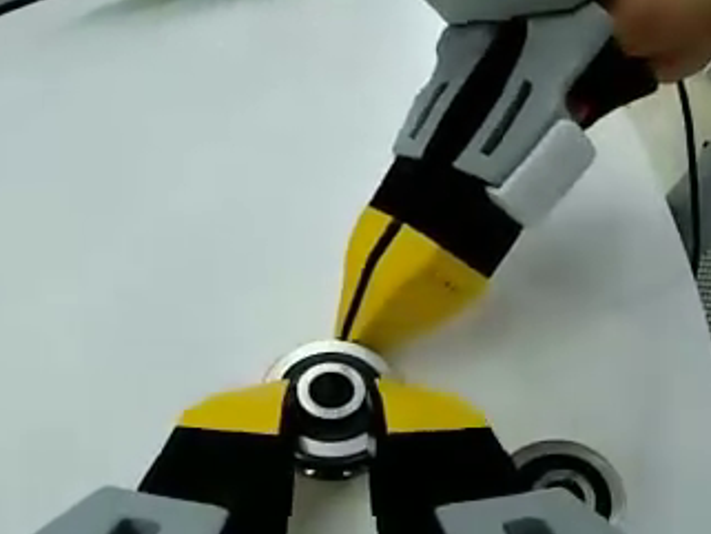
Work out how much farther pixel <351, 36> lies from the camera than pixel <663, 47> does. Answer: My estimate is 323 millimeters.
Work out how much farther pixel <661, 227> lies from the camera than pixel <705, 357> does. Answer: My estimate is 64 millimeters.
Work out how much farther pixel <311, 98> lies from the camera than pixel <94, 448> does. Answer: My estimate is 198 millimeters.
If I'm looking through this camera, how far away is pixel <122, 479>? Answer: Around 124 millimeters.
